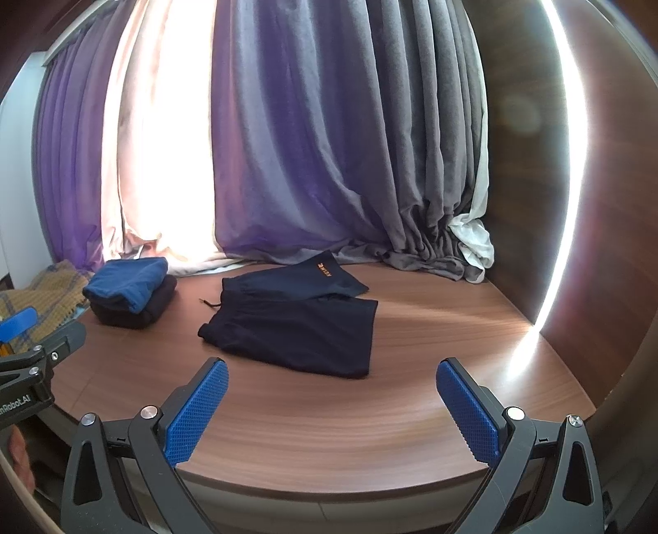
Query: Out of the point at <547, 277> and the point at <191, 242>, which one is the farther away?
Result: The point at <191, 242>
Query: Has the point at <328, 288> got more than 100 centimeters of space between it and the camera?
Result: No
Query: Let me check the distance from the point at <328, 288> to the point at <547, 277>.
Result: 48.8 centimeters
Query: The point at <482, 262> or the point at <531, 283>, farther from camera?
Result: The point at <482, 262>
Query: How far does the point at <255, 144> lie from the point of view of this shot?
Result: 54.2 centimeters
Query: Could you estimate how far the point at <375, 328> is from the camera?
Result: 45.7 centimeters
Query: What's the distance between the point at <531, 283> and the point at <255, 144>?
Result: 72.8 centimeters
